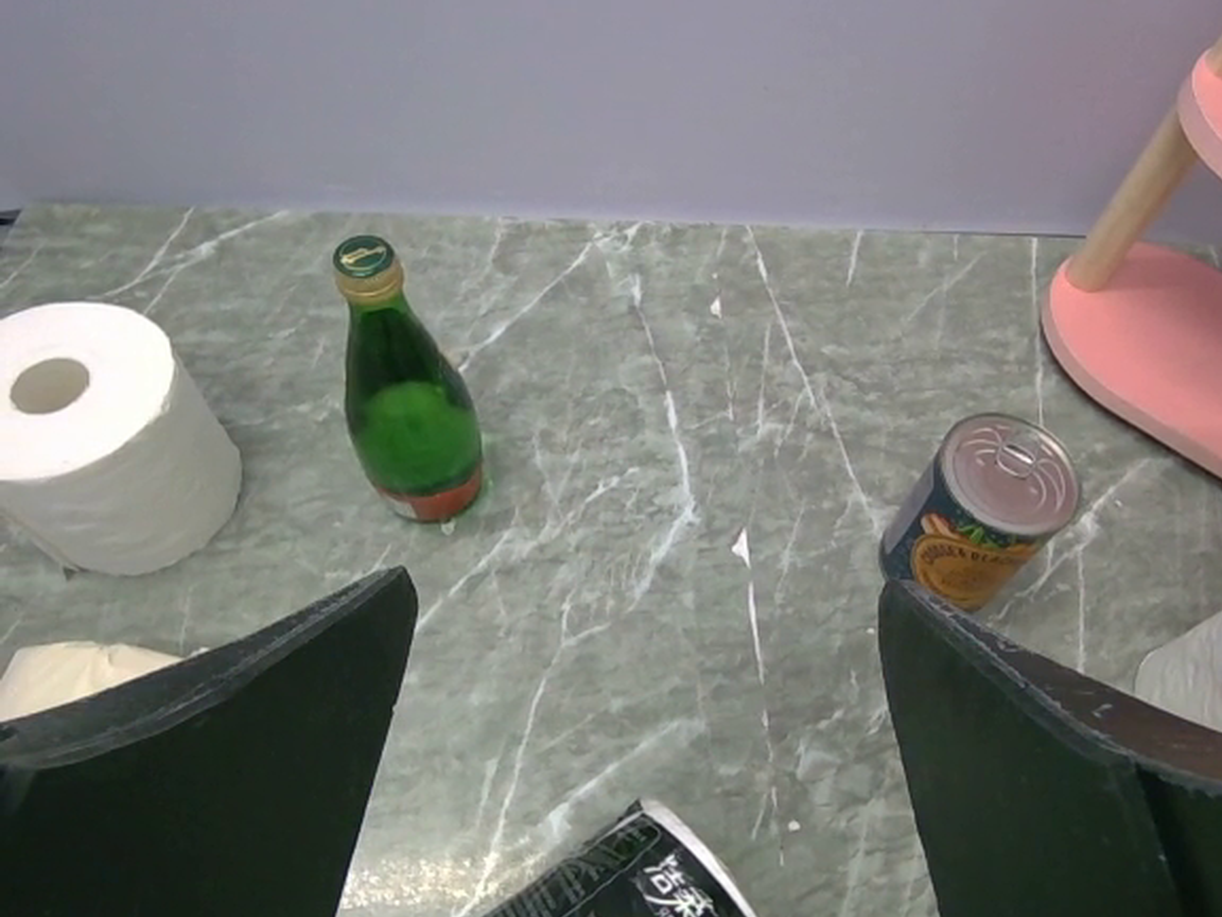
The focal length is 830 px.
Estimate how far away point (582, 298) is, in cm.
60.0
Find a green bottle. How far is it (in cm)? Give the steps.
Location: (408, 402)
Edges: (346, 396), (448, 362)
Span in the image = √((448 - 346)² + (396 - 362)²) = 108 px
Real span ≈ 5.3 cm
Distance = focal length × real span / span in the image = 830 × 5.3 / 108 = 40.7 cm
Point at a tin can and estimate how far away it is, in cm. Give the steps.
Location: (998, 491)
Edges: (923, 476), (1039, 551)
Span in the image = √((1039 - 923)² + (551 - 476)²) = 138 px
Real span ≈ 6.8 cm
Distance = focal length × real span / span in the image = 830 × 6.8 / 138 = 40.9 cm
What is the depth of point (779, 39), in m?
0.541
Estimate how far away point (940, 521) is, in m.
0.430
